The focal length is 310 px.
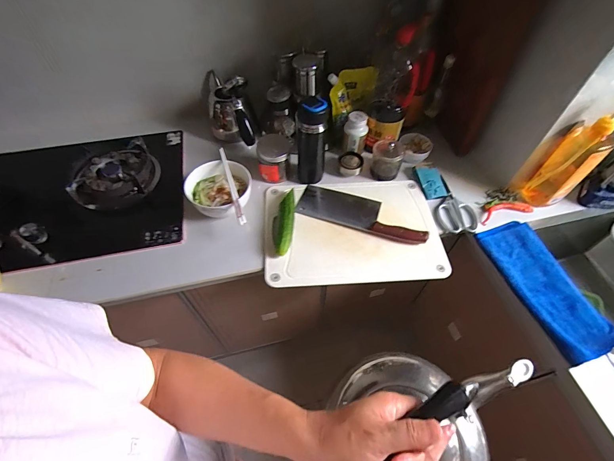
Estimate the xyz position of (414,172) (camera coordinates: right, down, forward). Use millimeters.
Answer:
(290, -156, 844)

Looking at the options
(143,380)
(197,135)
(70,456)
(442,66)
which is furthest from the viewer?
(197,135)

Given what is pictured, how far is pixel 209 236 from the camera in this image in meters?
0.723

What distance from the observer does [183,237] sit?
71.3 centimetres

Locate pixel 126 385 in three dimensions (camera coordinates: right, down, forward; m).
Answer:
(-0.166, 0.141, 0.288)

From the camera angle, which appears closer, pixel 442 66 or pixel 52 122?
pixel 442 66

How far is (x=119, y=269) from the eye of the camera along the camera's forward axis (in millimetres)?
672

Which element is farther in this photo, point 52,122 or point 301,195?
point 52,122

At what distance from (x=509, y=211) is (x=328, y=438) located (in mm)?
728

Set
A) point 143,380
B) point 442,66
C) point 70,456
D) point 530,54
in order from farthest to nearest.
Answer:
point 442,66
point 530,54
point 143,380
point 70,456

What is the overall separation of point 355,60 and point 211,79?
1.423 ft

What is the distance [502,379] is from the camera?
1.250ft

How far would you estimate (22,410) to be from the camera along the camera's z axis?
7.65 inches

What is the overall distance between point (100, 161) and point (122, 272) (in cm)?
32.3

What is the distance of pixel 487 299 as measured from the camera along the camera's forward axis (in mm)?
1040

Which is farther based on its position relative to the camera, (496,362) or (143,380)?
(496,362)

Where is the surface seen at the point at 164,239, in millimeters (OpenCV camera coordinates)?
(-320, 21, 706)

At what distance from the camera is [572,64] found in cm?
67.3

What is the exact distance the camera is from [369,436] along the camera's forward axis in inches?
10.38

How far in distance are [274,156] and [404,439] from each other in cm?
63.1

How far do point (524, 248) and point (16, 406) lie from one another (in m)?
0.842

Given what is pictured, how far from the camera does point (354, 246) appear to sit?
0.706m

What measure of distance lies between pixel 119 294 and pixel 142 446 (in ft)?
1.502
